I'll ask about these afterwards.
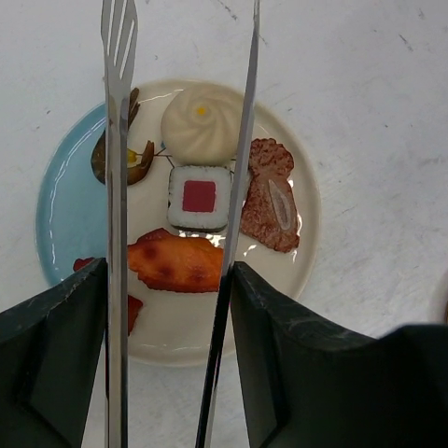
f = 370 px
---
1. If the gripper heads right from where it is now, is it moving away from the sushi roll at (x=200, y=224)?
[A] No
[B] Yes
[A]
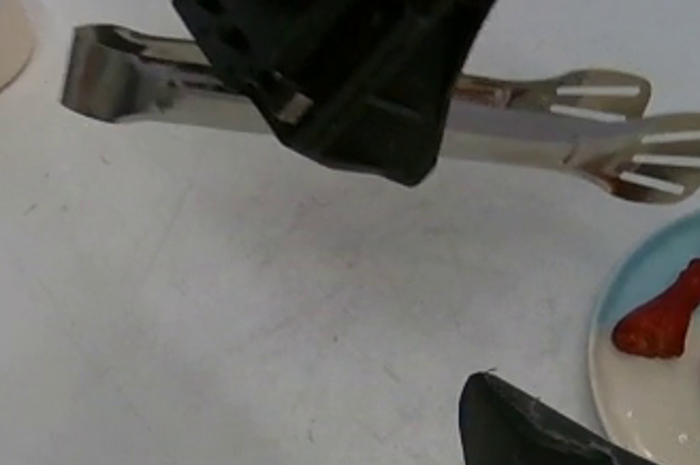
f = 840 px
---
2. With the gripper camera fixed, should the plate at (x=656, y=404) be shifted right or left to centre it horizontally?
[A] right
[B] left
[B]
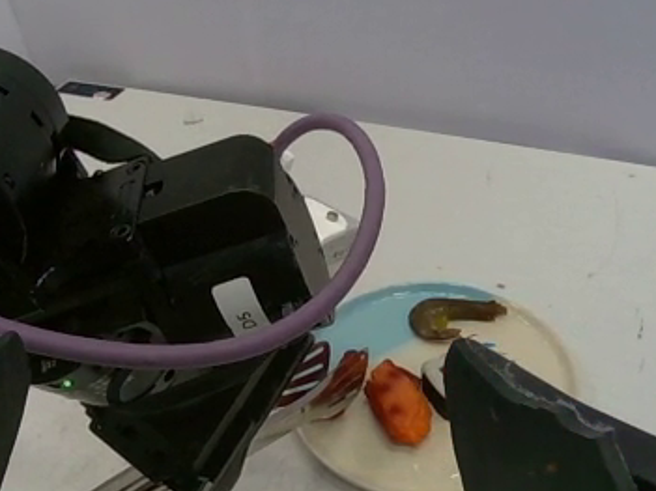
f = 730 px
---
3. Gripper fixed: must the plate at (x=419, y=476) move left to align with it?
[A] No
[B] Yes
[B]
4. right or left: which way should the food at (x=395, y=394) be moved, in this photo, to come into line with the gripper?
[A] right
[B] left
[B]
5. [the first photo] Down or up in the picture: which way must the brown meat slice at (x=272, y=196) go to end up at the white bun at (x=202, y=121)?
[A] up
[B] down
[A]
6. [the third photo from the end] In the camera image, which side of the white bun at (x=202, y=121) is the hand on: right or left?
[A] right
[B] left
[B]
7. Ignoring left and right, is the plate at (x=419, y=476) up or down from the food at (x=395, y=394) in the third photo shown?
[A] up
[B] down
[B]
